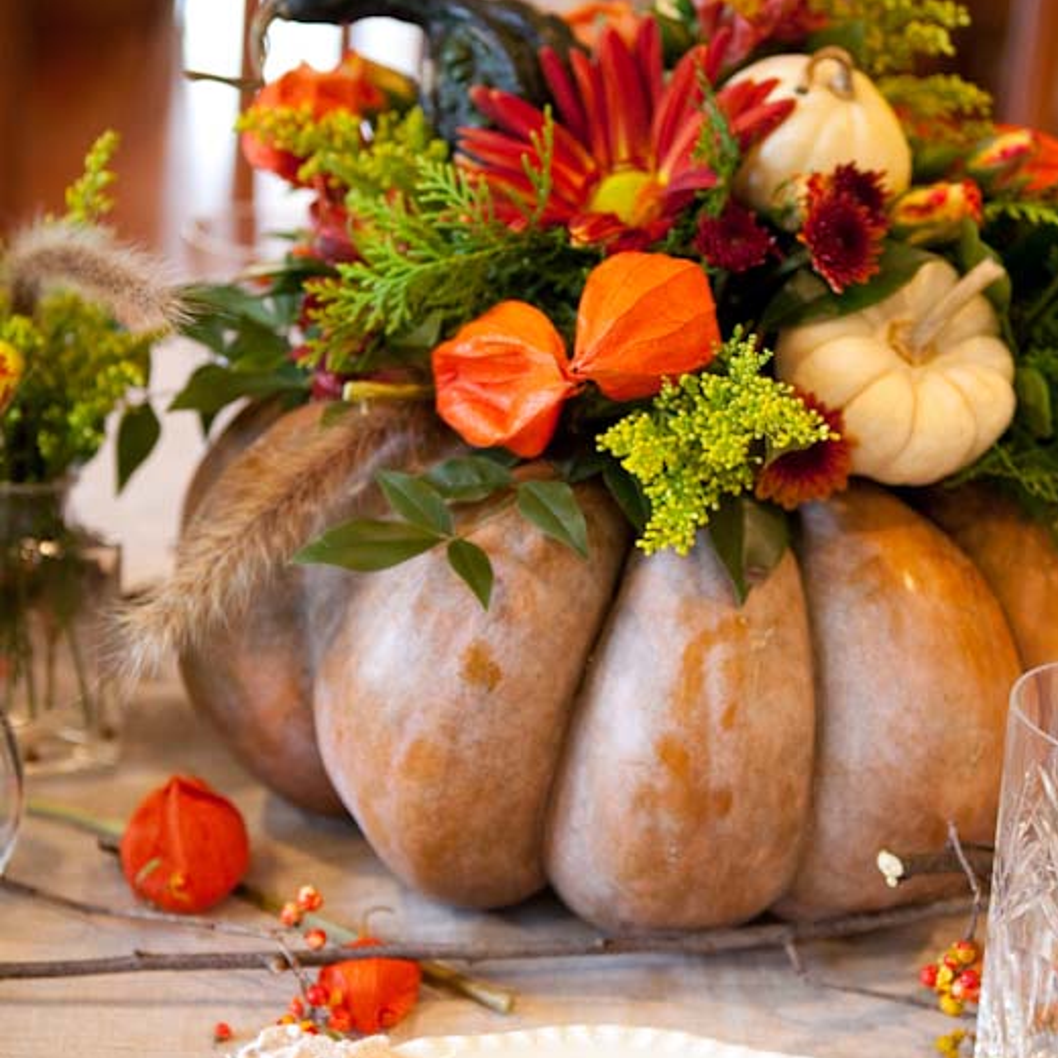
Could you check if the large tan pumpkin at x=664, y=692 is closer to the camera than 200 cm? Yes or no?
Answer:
Yes
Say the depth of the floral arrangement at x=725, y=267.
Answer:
94.2 cm.
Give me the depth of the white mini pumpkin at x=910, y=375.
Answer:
Estimated at 96.1 cm.
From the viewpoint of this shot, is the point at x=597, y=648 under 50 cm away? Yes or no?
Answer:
No
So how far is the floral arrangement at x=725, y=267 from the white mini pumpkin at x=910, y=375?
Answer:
roughly 7.0 cm
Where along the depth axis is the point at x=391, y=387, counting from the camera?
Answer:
Around 96.2 cm.
